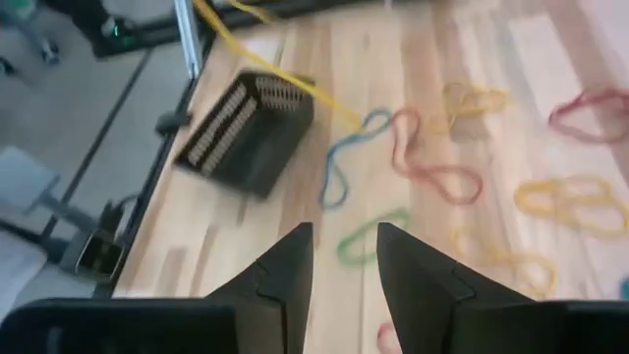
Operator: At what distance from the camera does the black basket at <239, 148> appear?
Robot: Approx. 40 centimetres
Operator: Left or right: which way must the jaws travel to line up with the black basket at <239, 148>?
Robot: Left
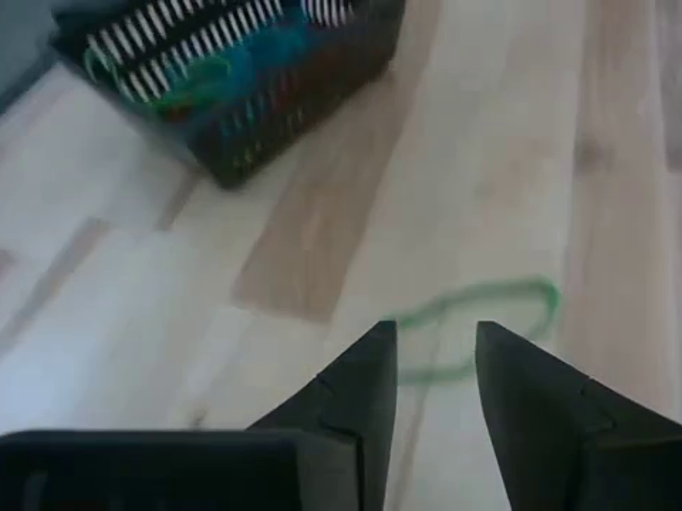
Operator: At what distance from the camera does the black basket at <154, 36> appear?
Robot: Approx. 23 centimetres
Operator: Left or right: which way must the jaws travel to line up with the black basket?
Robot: Left
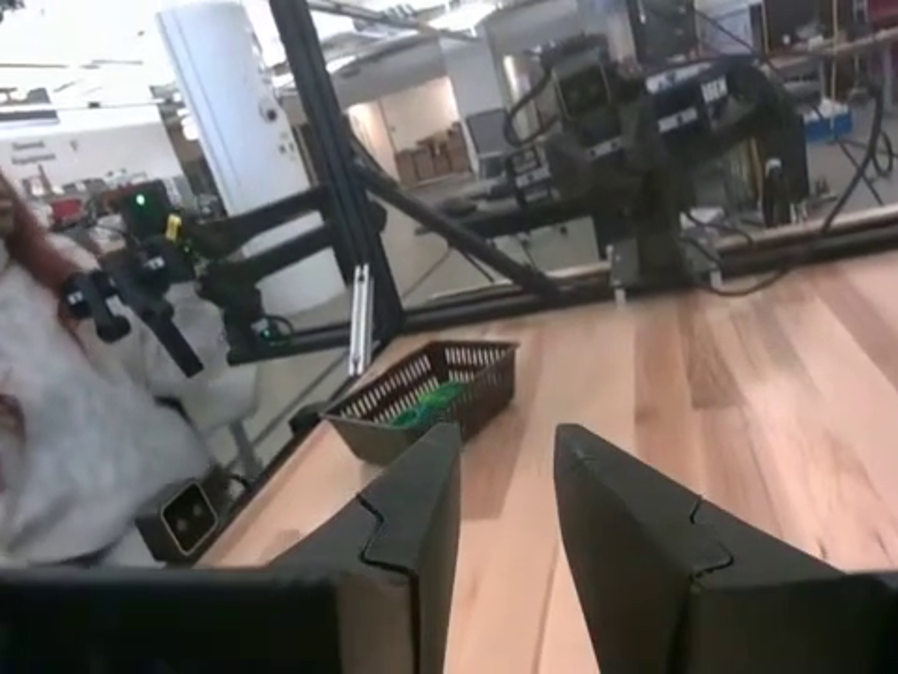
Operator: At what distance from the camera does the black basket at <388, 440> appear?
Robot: Approx. 47 centimetres
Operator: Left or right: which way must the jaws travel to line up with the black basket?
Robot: Left
